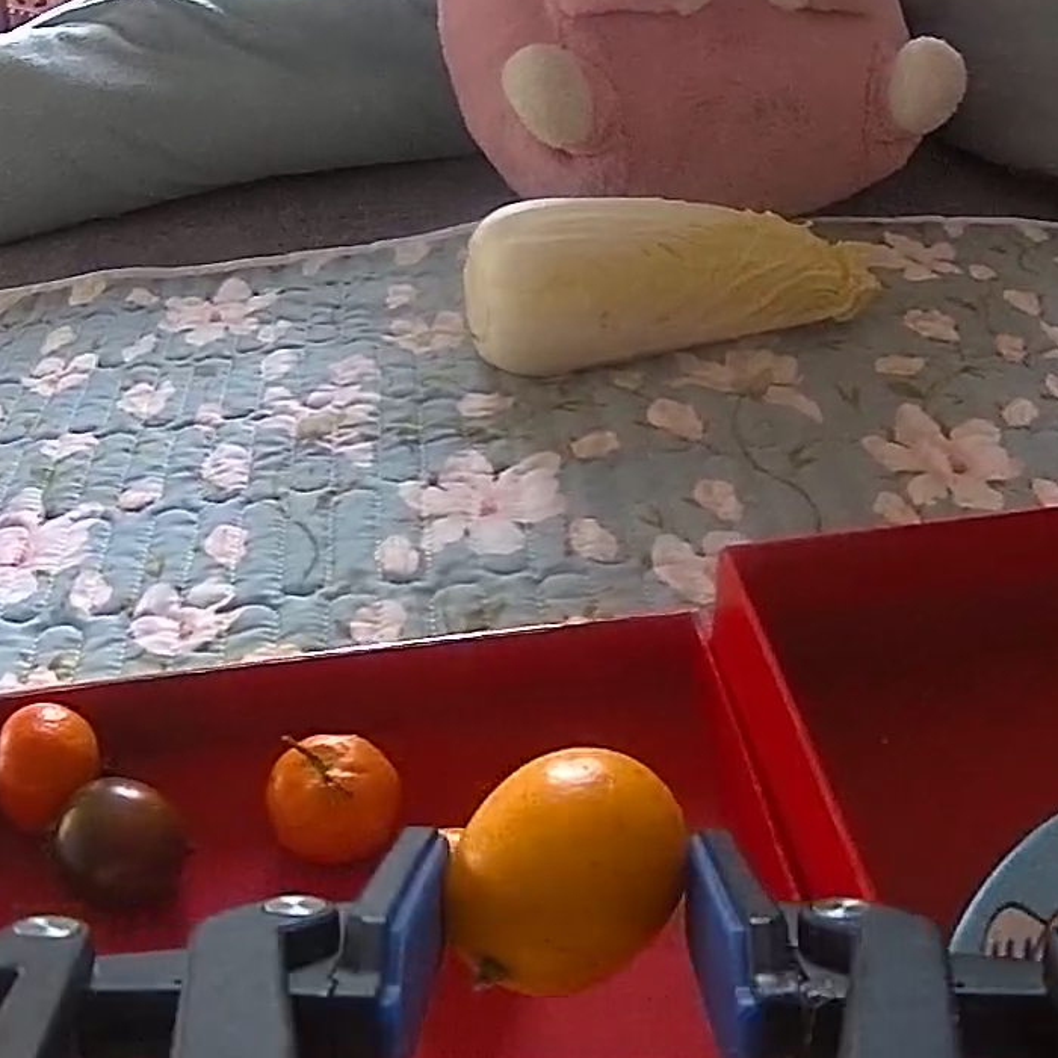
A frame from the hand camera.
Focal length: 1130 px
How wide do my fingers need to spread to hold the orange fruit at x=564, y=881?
36mm
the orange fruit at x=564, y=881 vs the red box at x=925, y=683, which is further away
The red box
